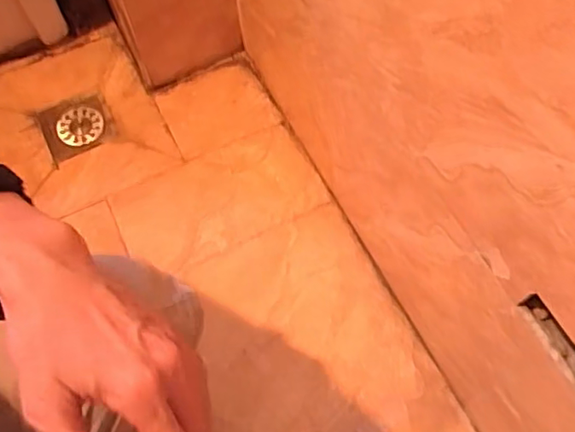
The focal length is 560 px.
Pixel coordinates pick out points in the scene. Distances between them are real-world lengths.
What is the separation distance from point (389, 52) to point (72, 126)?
607mm

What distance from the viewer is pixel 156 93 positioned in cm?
92.5

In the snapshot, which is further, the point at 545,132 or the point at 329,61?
the point at 329,61

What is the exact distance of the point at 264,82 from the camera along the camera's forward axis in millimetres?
933

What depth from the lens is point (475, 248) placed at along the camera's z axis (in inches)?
19.54

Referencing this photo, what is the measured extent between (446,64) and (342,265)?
0.420 m

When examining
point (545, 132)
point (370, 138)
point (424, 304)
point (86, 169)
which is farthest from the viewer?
point (86, 169)

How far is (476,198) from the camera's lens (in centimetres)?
45.7

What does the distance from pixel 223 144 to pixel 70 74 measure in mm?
299

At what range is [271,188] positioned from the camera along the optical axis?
85.4 centimetres

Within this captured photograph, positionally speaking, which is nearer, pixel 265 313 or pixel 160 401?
pixel 160 401

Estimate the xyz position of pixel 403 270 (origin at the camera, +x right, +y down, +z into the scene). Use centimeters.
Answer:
(14.5, 6.7, 70.0)

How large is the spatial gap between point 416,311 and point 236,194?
31.5cm

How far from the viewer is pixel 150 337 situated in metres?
0.302

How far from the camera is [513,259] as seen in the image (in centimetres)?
44.2

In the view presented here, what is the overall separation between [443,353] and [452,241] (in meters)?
0.224

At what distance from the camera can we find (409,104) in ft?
1.625

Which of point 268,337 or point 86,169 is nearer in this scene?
point 268,337

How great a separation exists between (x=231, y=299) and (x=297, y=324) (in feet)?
0.320

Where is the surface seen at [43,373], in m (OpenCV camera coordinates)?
(-0.122, 0.078, 0.280)

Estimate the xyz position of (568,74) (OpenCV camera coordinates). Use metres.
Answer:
(0.153, -0.077, 0.306)

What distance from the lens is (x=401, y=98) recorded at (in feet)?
1.656

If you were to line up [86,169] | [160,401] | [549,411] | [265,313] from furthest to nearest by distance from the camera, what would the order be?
[86,169] > [265,313] > [549,411] > [160,401]
